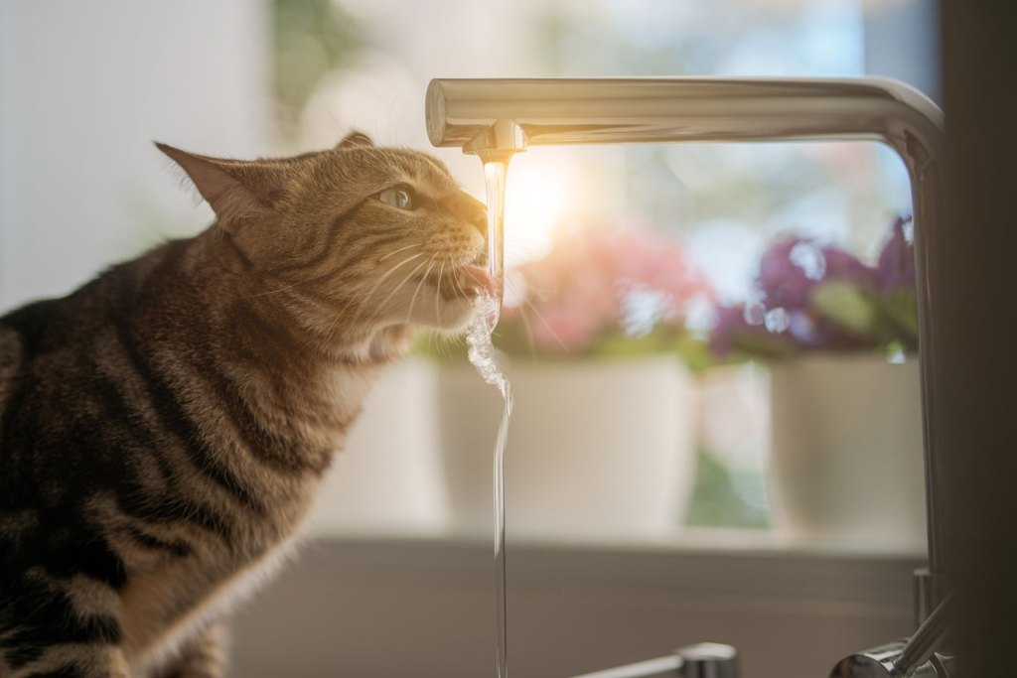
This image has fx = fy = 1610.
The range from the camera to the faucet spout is 599 mm.
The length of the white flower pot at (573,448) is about 132 mm.
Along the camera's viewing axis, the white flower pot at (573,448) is 842 mm out.
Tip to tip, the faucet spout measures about 207 mm.
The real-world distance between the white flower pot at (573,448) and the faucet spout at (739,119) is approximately 284 mm.
